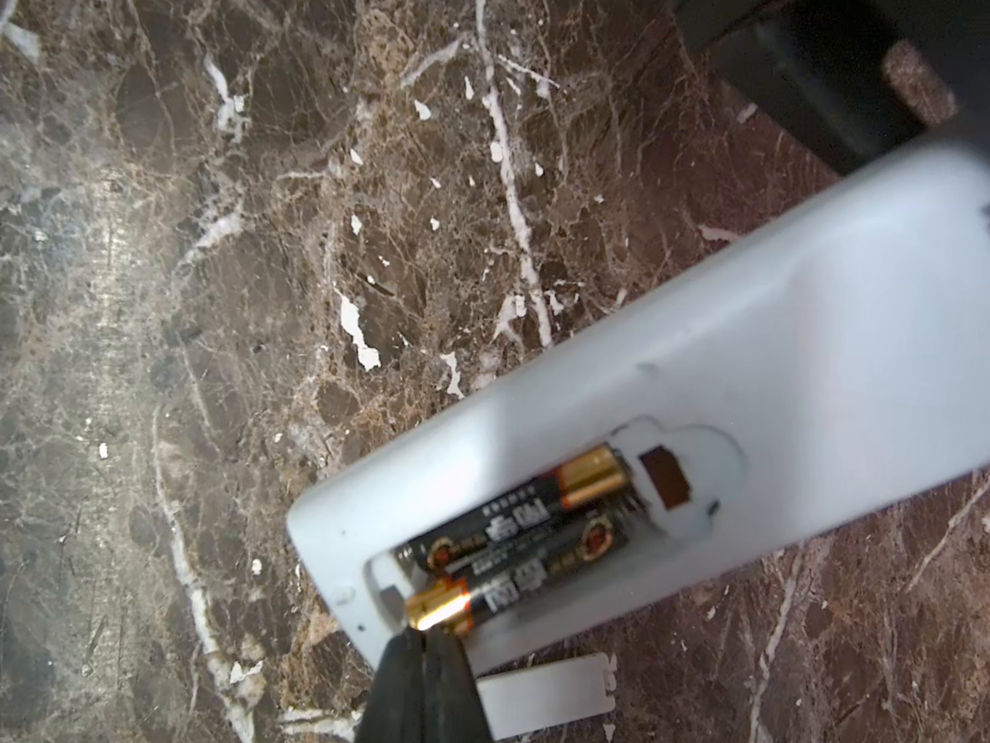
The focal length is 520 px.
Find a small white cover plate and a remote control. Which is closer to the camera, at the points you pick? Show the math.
Small white cover plate: at (550, 691), depth ≈ 22.4 cm
Remote control: at (804, 337), depth ≈ 7.6 cm
Depths: 7.6 < 22.4
Closer: remote control
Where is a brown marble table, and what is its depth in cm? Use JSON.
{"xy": [207, 250], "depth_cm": 20.5}
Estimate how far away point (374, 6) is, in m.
0.218
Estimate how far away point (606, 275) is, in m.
0.237
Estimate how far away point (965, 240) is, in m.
0.070
